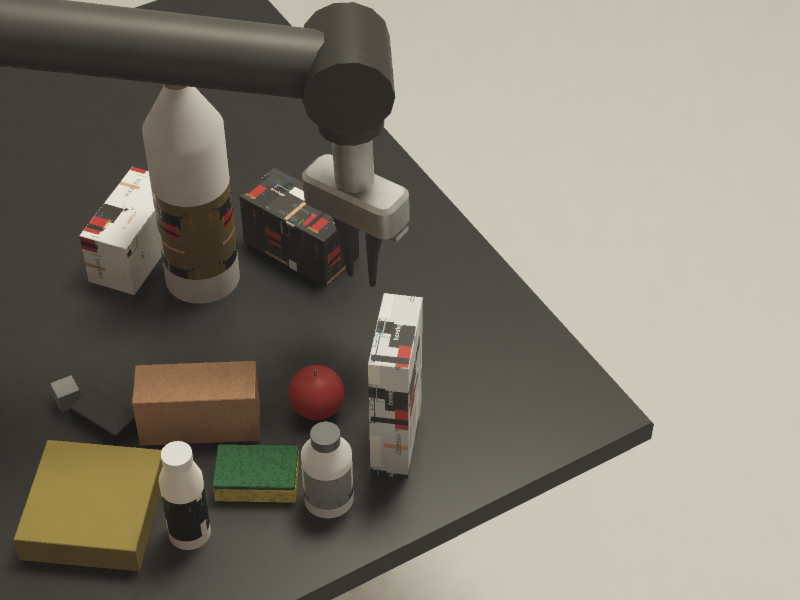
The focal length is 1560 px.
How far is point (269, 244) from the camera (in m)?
1.870
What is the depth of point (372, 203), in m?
1.594
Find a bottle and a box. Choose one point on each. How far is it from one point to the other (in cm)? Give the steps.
Bottle: at (183, 497), depth ≈ 153.1 cm
Box: at (123, 236), depth ≈ 180.0 cm
Difference across the image ≈ 28.7 cm
Depth difference = 180.0 − 153.1 = 26.9 cm
Total distance = √(difference across the image² + depth difference²) = √(28.7² + 26.9²) = 39.3 cm
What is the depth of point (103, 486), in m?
1.605
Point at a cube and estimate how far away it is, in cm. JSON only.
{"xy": [65, 392], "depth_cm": 170.7}
